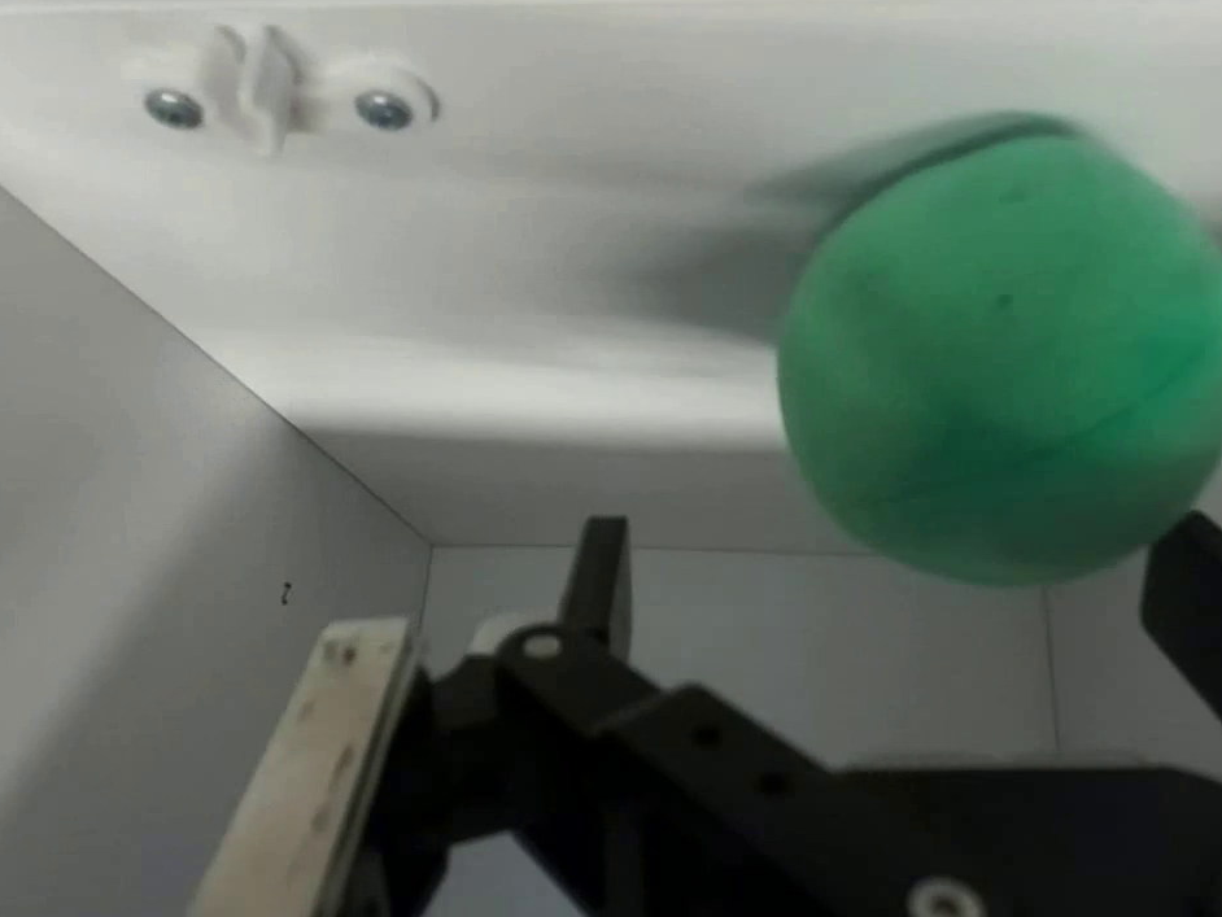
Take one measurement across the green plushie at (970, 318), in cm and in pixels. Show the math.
Physical size ≈ 6.7 cm
Opposite edges: (868, 201), (1160, 534)
Size in pixels = sqrt((1160 - 868)^2 + (534 - 201)^2) = 443 px
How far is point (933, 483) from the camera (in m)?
0.14
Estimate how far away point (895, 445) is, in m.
0.14
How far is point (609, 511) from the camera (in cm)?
32.1
